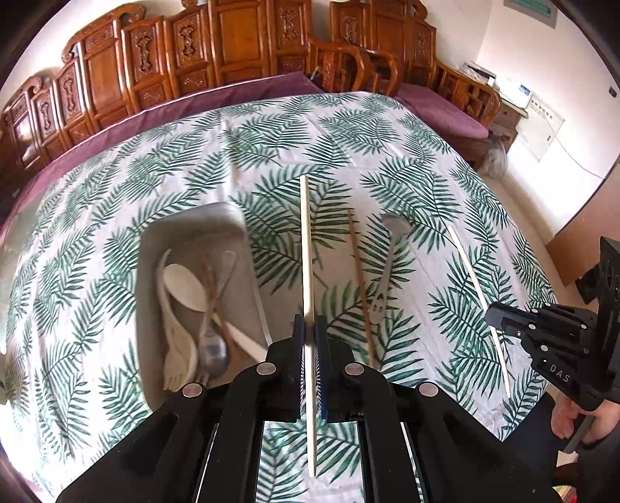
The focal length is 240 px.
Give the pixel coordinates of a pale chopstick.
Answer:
(306, 248)

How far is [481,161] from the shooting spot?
0.950m

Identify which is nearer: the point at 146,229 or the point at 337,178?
the point at 146,229

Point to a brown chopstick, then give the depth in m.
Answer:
(359, 279), 0.262 m

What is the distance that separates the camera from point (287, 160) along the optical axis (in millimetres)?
360

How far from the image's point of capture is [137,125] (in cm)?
65.9

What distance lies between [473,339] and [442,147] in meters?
0.427

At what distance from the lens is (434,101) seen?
0.865 meters

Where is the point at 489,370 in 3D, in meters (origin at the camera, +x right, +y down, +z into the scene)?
(0.221, 0.132, 0.209)

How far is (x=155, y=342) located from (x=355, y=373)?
8.00 inches

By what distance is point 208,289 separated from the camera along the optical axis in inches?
9.37

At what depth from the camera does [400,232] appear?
29.9 centimetres

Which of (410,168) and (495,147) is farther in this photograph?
(495,147)

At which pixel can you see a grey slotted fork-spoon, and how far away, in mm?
(390, 263), 270 mm

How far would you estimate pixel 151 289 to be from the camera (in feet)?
0.685

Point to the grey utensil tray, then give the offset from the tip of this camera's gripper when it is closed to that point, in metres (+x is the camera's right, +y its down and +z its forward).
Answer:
[155, 240], offset (-0.174, -0.061, 0.099)

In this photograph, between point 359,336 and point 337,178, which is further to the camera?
point 337,178

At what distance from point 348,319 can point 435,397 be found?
18.0 centimetres

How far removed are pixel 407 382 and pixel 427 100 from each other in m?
1.206

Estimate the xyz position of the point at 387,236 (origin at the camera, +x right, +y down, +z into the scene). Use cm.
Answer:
(10.1, -3.4, 29.5)

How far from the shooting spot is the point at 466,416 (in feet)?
0.163
